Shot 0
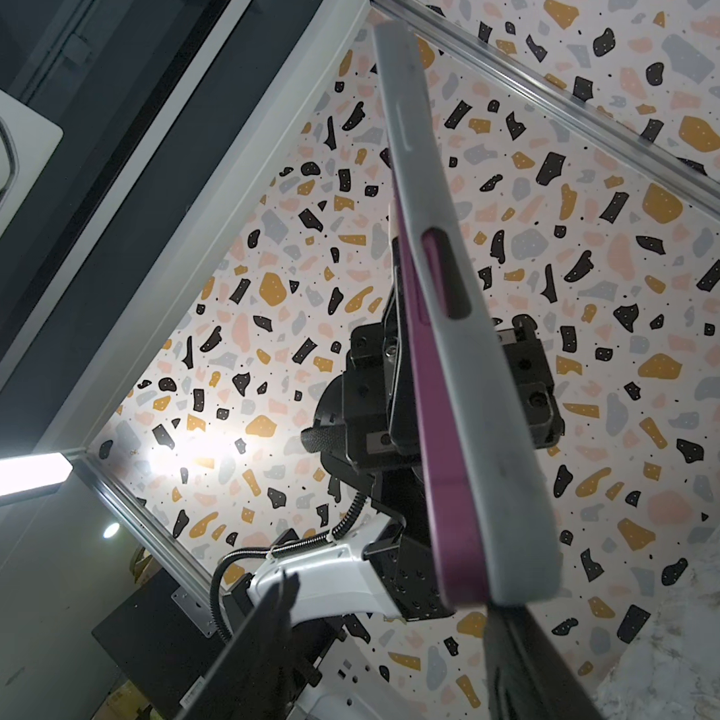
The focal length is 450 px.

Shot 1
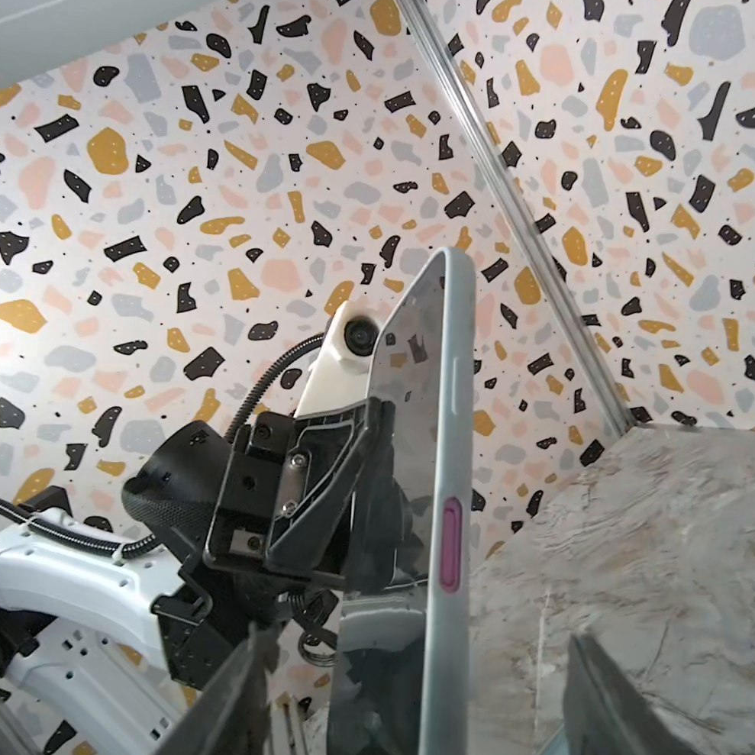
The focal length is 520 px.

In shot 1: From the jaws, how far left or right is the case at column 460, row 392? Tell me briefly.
Approximately 0.013 meters to the right.
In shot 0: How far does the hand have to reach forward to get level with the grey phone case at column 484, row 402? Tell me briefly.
0.006 meters from the fingertips.
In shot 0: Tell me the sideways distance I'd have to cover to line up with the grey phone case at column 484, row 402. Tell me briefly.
0.018 meters to the right.
